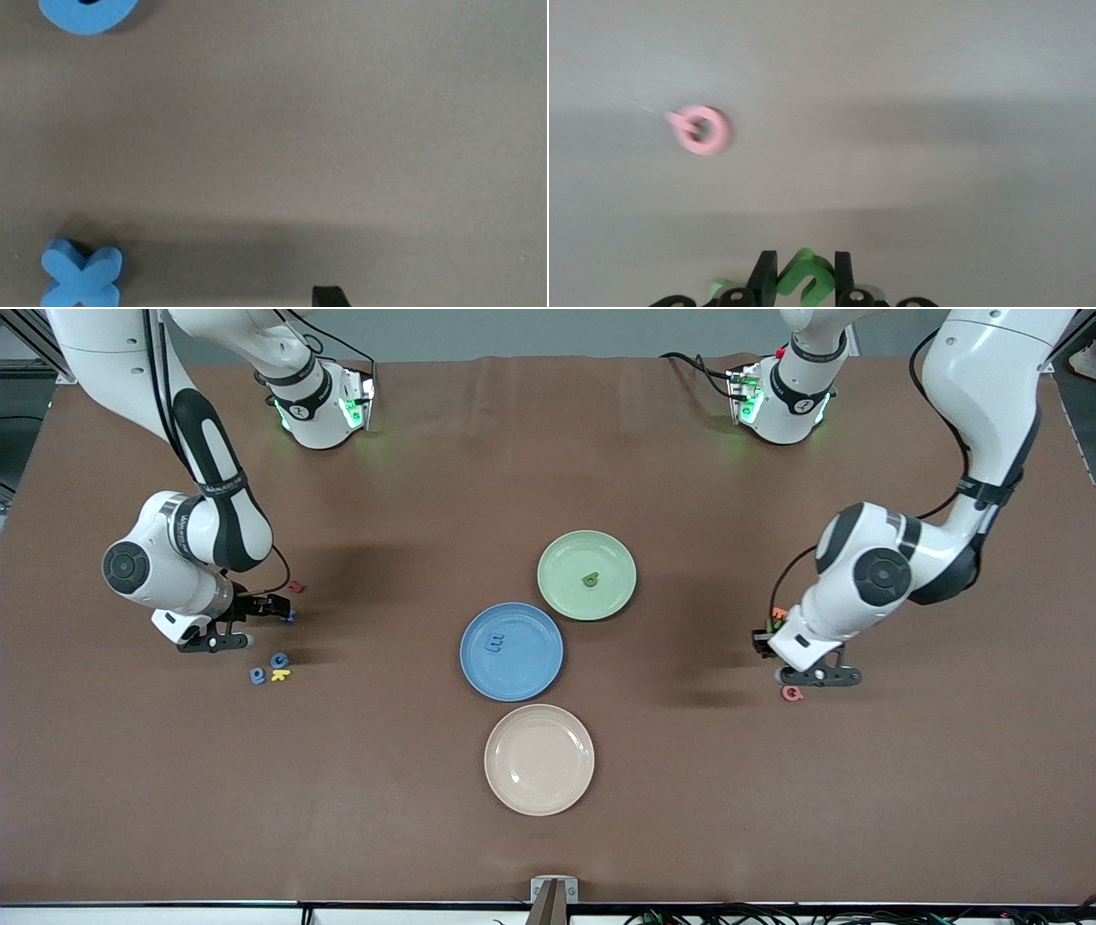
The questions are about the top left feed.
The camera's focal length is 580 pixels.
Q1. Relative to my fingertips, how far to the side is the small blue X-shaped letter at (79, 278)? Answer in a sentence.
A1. To be in line with the small blue X-shaped letter at (79, 278), the fingertips should slide 0.9 inches left.

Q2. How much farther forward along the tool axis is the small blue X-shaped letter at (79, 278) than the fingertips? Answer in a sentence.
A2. To be level with the small blue X-shaped letter at (79, 278), the gripper must still advance 0.5 inches.

